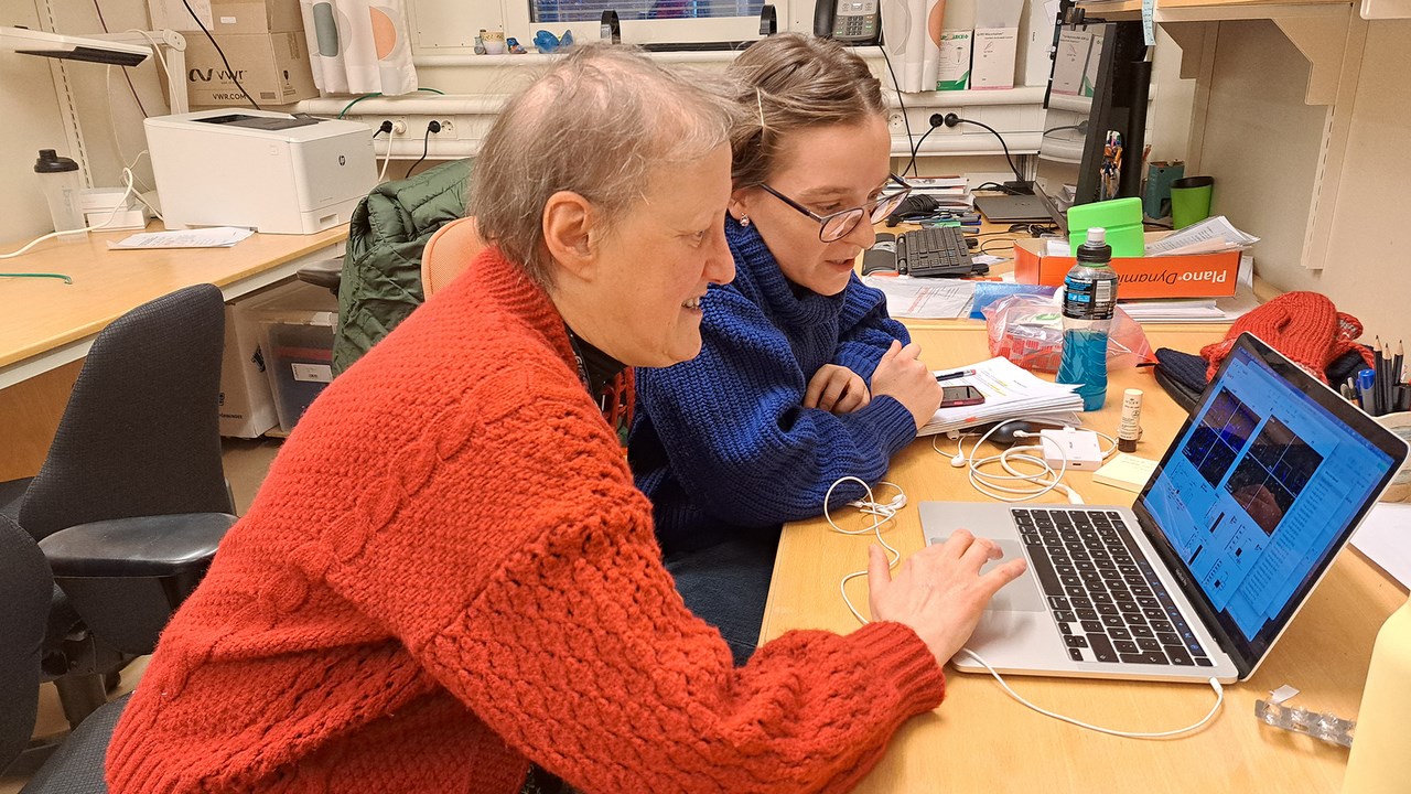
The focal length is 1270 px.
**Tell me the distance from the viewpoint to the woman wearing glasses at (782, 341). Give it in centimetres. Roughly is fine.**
132 cm

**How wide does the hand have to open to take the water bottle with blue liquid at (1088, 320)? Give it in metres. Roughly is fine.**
0.06 m

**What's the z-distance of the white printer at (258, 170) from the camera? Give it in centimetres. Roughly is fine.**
260 cm

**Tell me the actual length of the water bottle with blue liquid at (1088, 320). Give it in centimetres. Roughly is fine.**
21 cm

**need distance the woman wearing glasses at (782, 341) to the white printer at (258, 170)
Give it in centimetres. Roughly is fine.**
167 cm

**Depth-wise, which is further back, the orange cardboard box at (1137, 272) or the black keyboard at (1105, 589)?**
the orange cardboard box

